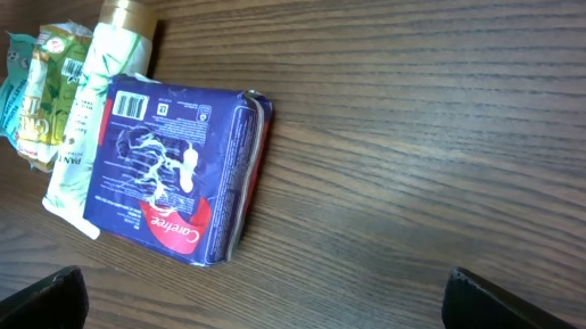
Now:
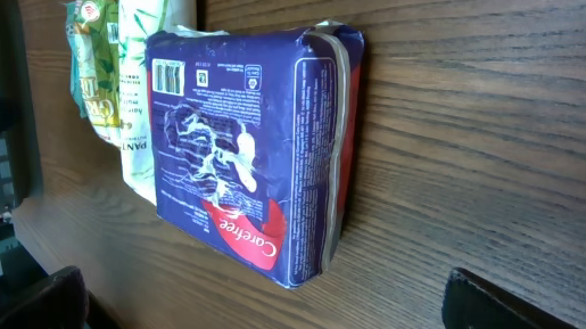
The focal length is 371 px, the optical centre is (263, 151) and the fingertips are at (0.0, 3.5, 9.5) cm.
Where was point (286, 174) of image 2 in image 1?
[217, 178]
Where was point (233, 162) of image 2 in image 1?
[179, 168]
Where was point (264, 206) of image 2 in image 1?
[195, 203]
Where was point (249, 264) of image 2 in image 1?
[172, 253]
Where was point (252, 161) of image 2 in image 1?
[193, 168]
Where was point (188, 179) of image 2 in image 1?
[130, 183]
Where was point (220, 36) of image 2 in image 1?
[177, 85]
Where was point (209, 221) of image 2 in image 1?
[142, 219]
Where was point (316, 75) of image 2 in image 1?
[246, 118]
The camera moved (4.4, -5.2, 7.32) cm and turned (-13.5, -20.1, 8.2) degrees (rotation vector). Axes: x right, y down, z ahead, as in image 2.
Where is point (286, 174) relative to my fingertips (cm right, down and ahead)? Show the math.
Match in image 1: (217, 178)
Lens distortion: small
With the camera's turn undone = (217, 178) rotated by (13.5, 20.1, -8.2) degrees = (347, 86)
Disparity in y = 86 − 174 = -88 px
Pixels from centre = 86 − 151 = -65 px
Depth = (focal length × move down − pixels from centre × move ahead) ÷ disparity = (371 × (-5.2) − (-65) × 7.32) ÷ (-88) = (-1929.2 − (-475.8)) ÷ (-88) = -1453.4 ÷ (-88) = 16.5 cm
Right of the camera = (x − centre x) × depth ÷ focal length = (286 − 263) × 16.5 ÷ 371 = 1.0 cm
Down from the camera = (y − centre y) × depth ÷ focal length = (174 − 151) × 16.5 ÷ 371 = 1.0 cm
From the fingertips = (right, down, depth) − fingertips = (1.0, 1.0, 16.5) − (0.0, 3.5, 9.5) = (1.0, -2.5, 7.0) cm
Between the fingers? no
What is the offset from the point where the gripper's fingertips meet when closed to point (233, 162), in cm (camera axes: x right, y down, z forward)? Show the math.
Match in image 1: (179, 168)
Lens distortion: small
With the camera's turn undone = (179, 168) rotated by (13.5, 20.1, -8.2) degrees = (308, 82)
Disparity in y = 82 − 162 = -80 px
Pixels from centre = 82 − 151 = -69 px
Depth = (focal length × move down − pixels from centre × move ahead) ÷ disparity = (371 × (-5.2) − (-69) × 7.32) ÷ (-80) = (-1929.2 − (-505.08)) ÷ (-80) = -1424.12 ÷ (-80) = 17.8 cm
Right of the camera = (x − centre x) × depth ÷ focal length = (233 − 263) × 17.8 ÷ 371 = -1.4 cm
Down from the camera = (y − centre y) × depth ÷ focal length = (162 − 151) × 17.8 ÷ 371 = 0.5 cm
From the fingertips = (right, down, depth) − fingertips = (-1.4, 0.5, 17.8) − (0.0, 3.5, 9.5) = (-1.4, -3.0, 8.3) cm
Between the fingers? no
